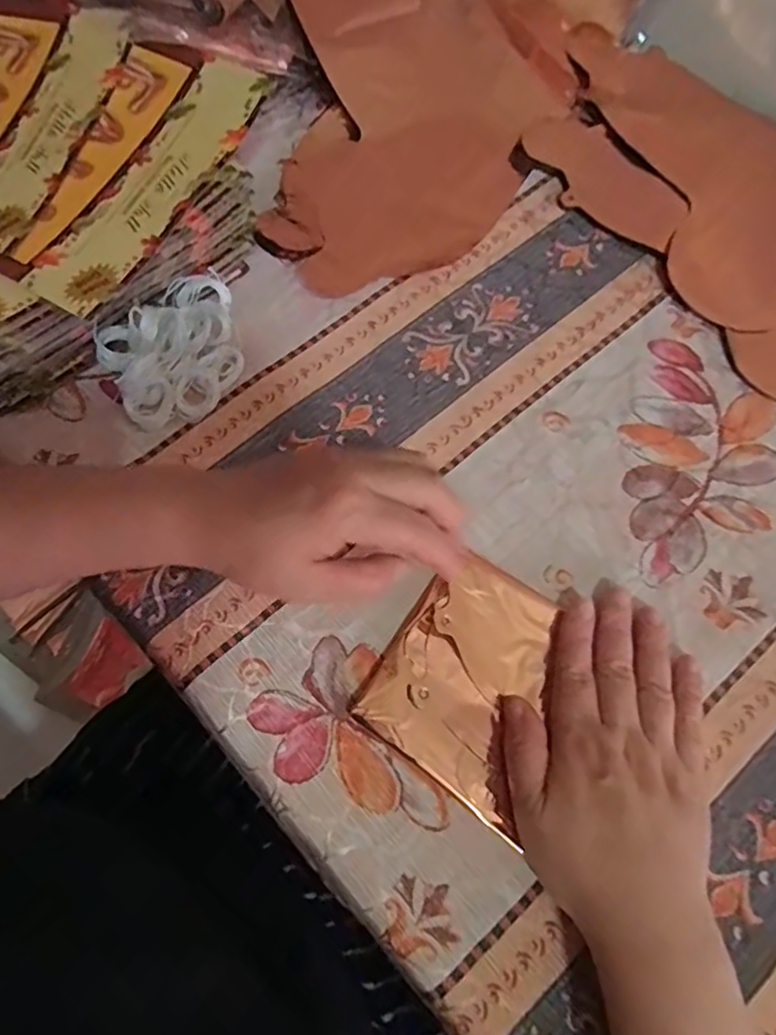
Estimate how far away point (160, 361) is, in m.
0.37
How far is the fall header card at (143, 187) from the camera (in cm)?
36.7
